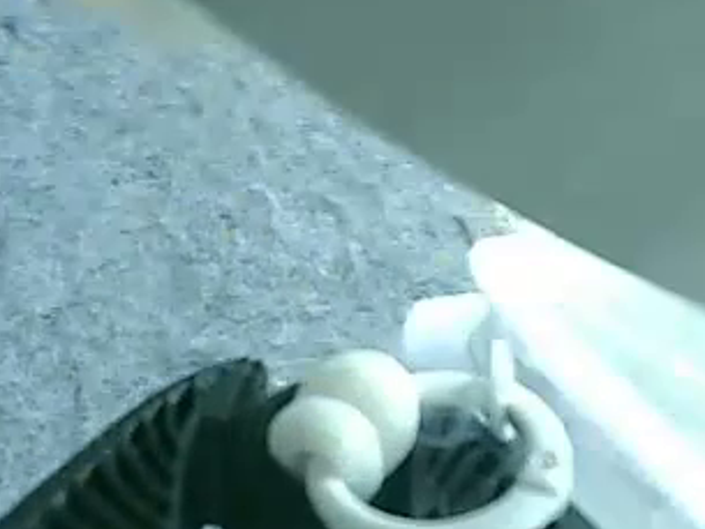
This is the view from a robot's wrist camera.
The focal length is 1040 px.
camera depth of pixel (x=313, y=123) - 0.307 m
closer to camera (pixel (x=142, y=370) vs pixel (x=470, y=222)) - pixel (x=142, y=370)
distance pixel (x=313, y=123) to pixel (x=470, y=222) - 0.055 m
